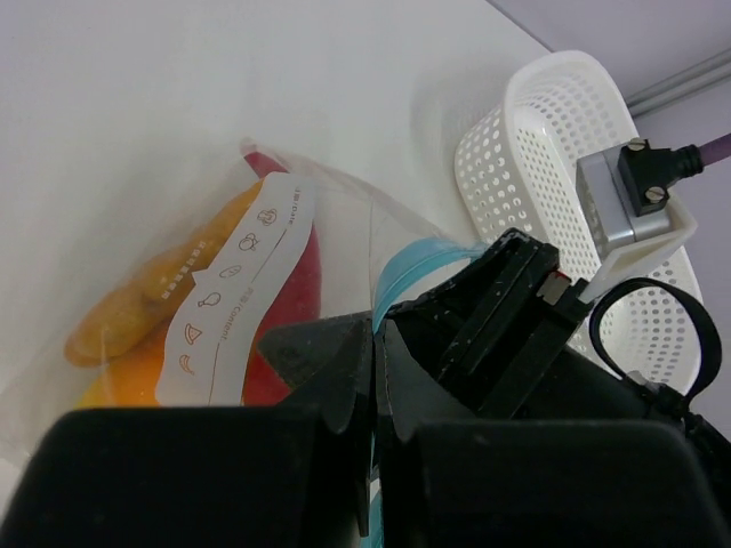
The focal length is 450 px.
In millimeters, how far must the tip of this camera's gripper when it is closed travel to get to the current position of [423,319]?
20

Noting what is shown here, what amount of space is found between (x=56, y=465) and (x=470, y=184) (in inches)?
15.58

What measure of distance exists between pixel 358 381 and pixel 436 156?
1.167 ft

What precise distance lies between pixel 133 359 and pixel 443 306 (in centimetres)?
15.9

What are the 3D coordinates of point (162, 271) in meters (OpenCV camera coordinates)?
(-0.115, -0.002, 0.245)

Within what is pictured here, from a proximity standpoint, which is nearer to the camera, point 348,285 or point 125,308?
point 125,308

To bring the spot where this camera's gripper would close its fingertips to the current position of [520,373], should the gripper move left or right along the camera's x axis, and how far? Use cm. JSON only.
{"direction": "right", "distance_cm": 4.7}

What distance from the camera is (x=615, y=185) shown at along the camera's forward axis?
162 millimetres

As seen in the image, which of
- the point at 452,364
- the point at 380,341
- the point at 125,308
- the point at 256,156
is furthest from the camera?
the point at 256,156

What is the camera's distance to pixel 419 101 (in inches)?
16.48

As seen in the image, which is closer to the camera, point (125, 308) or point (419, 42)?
point (125, 308)

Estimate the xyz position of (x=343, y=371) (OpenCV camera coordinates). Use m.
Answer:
(-0.006, 0.021, 0.098)

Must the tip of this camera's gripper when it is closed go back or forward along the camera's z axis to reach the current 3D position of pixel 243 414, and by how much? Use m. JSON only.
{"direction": "back", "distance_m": 0.115}

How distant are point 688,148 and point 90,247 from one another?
0.276 meters

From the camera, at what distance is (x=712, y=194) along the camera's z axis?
0.610 m

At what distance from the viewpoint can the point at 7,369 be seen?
0.694 ft

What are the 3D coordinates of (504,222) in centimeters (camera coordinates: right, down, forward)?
(11.5, -4.5, 38.5)

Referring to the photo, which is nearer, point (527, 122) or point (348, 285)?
point (348, 285)

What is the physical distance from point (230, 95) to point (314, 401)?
0.282 metres

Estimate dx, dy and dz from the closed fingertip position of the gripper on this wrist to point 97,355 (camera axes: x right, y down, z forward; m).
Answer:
(-0.139, 0.022, 0.074)

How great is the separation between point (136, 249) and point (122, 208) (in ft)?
0.082

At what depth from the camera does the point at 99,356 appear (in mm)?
223

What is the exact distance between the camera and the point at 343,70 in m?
0.370

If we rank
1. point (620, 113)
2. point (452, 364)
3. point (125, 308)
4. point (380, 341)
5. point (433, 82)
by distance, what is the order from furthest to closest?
point (620, 113) → point (433, 82) → point (125, 308) → point (452, 364) → point (380, 341)

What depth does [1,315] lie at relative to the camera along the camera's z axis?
8.42 inches

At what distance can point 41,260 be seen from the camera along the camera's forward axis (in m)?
0.227

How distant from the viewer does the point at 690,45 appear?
60.1 centimetres
